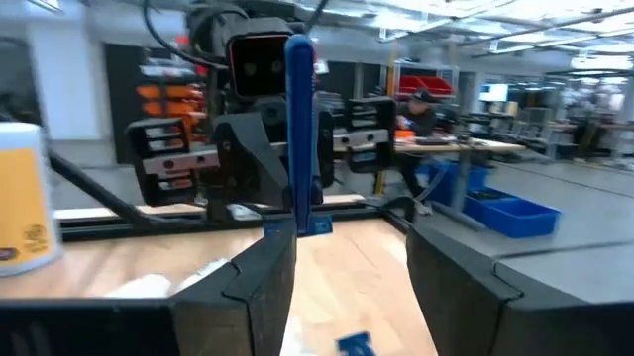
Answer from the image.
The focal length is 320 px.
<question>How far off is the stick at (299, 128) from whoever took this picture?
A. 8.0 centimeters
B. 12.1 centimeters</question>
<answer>B</answer>
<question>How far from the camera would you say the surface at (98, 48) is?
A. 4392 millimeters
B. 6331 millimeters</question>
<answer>A</answer>
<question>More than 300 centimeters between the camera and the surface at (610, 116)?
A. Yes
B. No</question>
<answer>A</answer>
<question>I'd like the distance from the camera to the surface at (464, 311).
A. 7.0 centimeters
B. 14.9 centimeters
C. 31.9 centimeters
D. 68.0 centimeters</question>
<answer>A</answer>
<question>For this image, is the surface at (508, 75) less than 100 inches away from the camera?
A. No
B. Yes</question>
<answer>A</answer>
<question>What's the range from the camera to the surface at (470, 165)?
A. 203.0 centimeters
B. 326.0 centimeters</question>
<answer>B</answer>
